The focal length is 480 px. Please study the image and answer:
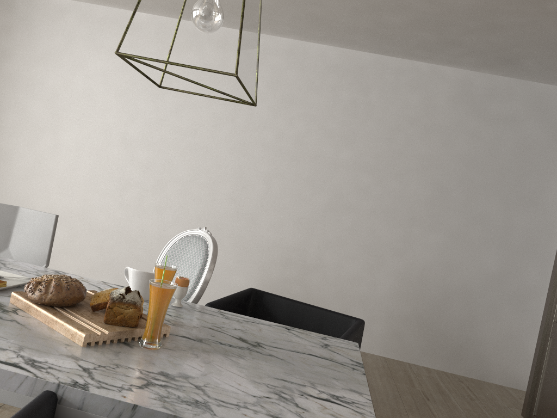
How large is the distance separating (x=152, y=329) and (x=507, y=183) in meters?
3.39

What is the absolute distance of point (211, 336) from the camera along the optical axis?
4.58ft

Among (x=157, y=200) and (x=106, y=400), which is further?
(x=157, y=200)

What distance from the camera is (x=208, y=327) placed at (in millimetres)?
1485

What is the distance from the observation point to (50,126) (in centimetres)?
419

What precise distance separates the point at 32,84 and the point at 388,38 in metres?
3.04

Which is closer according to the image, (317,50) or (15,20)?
(317,50)

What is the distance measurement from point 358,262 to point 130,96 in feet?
7.79

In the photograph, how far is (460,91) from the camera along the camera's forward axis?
384 centimetres

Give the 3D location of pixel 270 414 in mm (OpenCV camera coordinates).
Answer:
(-16, 408, 960)

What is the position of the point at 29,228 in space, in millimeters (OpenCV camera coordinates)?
(-1148, 89, 2226)

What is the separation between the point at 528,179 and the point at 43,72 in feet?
13.6

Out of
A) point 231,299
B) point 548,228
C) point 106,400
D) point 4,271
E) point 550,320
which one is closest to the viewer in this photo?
point 106,400

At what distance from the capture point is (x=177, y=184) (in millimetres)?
4063

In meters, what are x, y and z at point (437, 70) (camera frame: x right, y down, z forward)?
(1.27, -1.11, 3.86)

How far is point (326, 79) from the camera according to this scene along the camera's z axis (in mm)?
3951

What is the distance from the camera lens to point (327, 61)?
3952 mm

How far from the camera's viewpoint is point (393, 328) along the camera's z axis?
3.85 meters

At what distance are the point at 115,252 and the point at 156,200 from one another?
0.57m

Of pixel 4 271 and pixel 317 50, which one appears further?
pixel 317 50

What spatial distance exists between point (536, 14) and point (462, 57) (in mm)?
866

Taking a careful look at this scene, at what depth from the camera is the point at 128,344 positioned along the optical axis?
1184 mm

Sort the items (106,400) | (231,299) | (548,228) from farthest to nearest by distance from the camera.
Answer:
(548,228) > (231,299) > (106,400)
